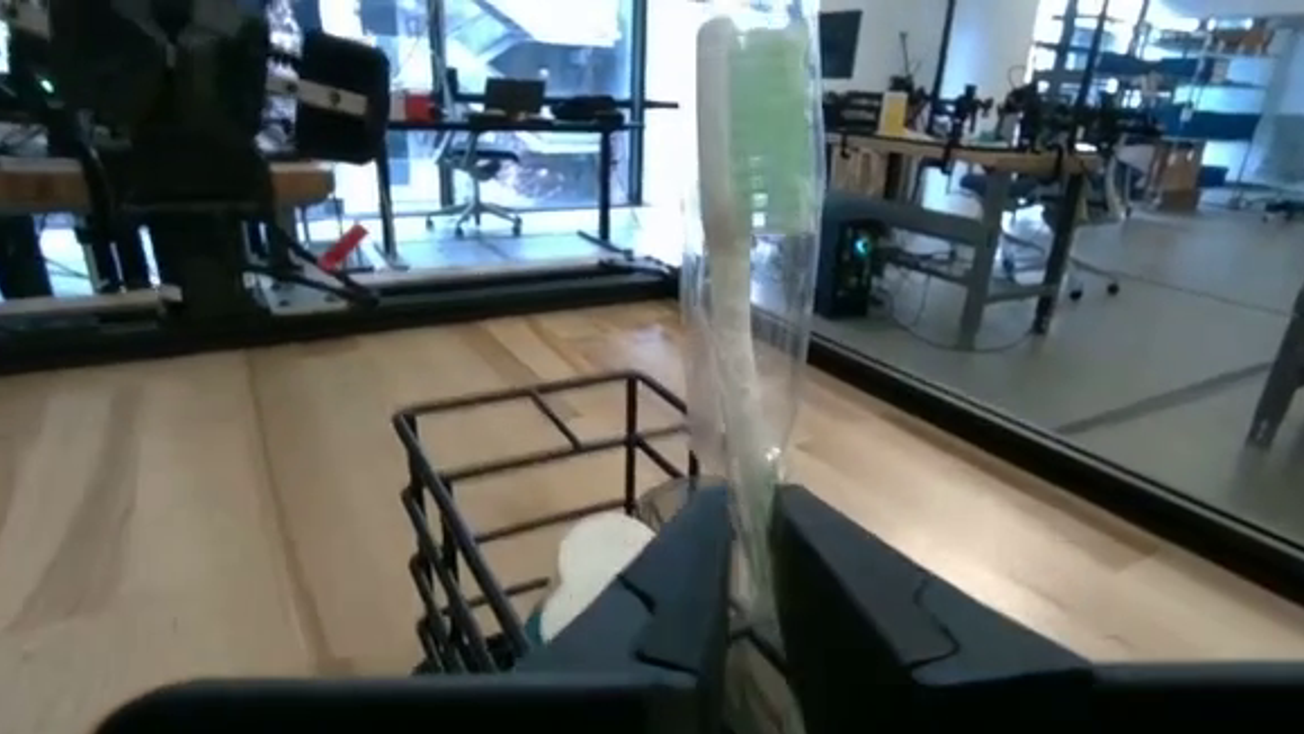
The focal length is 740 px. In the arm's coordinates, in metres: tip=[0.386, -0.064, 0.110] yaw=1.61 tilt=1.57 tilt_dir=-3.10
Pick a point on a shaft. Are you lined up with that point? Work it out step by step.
Shaft: pixel (755, 487)
Where the gripper would land if lowered straight down: (762, 523)
Gap right in the picture ≈ -0.001 m
Gap up in the picture ≈ -0.008 m, ignoring height (the point only appears above the landing spot because of the viewpoint)
Picture right, in the arm's axes = (cos(yaw), sin(yaw)) = (cos(1.61), sin(1.61)) = (-0.039, 0.999)
Picture up, in the arm's axes = (-sin(yaw), cos(yaw)) = (-0.999, -0.039)
Move = gap right × picture right + gap up × picture up = -0.001 × (-0.039, 0.999) + (-0.008) × (-0.999, -0.039) = (0.008, -0.001) m
Target = tip + move = (0.386, -0.064) + (0.008, -0.001) = (0.394, -0.065) m
Length of the move = √(0.008² + (-0.001)²) = 0.008 m
Lined up (within 0.02 m)? 0.008 < 0.02, so yes
